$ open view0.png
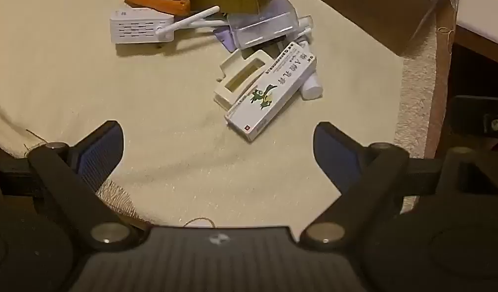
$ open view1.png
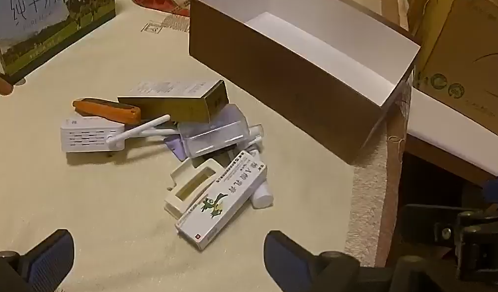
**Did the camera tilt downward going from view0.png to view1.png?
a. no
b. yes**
a

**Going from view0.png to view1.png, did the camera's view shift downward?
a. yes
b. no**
b

